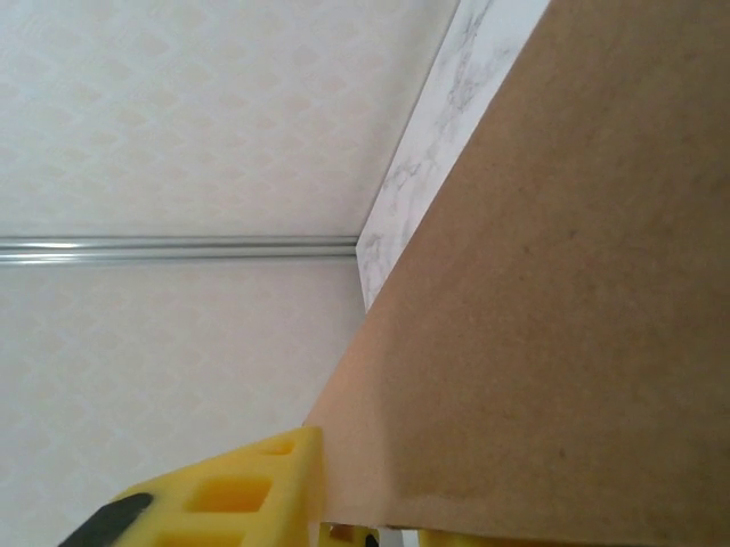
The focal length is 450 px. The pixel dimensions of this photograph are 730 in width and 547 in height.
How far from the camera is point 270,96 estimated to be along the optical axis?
487 mm

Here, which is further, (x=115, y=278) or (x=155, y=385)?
(x=115, y=278)

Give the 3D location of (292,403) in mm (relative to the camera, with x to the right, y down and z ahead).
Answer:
(-108, 190, 671)

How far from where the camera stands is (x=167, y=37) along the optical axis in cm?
40.4

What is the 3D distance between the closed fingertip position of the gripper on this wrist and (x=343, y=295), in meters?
0.679

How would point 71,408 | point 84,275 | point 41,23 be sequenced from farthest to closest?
point 84,275 > point 71,408 > point 41,23

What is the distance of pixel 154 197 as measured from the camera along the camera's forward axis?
2.002ft

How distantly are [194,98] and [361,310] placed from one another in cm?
41.9

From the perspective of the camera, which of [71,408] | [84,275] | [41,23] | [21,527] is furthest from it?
[84,275]

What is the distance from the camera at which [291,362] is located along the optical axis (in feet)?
2.295

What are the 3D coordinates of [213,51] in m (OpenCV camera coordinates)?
(-0.144, -0.216, 0.426)

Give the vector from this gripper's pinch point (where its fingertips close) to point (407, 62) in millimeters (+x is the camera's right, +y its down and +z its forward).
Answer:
(45, -267, 385)

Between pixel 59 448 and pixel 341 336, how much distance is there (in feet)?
1.341

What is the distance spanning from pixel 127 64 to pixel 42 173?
20.6cm

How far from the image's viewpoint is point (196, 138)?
20.59 inches

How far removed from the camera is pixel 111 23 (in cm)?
38.3

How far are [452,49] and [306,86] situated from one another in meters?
0.163

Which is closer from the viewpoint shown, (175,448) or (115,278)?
(175,448)

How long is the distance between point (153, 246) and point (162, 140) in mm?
233

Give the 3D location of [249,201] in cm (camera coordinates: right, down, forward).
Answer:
(-16.9, -11.2, 65.7)

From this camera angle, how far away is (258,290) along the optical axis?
741 mm

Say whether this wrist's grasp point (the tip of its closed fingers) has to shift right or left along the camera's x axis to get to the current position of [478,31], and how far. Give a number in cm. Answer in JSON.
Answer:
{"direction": "right", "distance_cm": 9.1}

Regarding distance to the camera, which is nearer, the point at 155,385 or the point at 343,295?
the point at 155,385

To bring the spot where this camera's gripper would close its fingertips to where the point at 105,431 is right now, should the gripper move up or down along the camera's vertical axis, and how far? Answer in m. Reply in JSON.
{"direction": "down", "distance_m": 0.169}

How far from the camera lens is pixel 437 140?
43.8 centimetres

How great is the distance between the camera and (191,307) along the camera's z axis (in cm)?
69.7

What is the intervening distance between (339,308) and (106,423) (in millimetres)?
373
